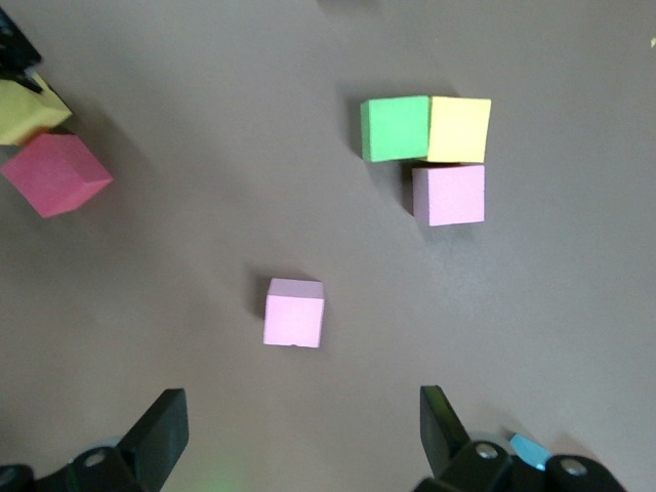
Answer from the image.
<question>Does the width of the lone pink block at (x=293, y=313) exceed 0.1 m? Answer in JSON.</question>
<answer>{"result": false}</answer>
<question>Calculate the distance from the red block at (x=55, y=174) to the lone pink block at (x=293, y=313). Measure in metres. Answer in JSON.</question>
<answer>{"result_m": 0.276}</answer>
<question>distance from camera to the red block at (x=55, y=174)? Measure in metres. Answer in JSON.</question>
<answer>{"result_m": 0.387}</answer>
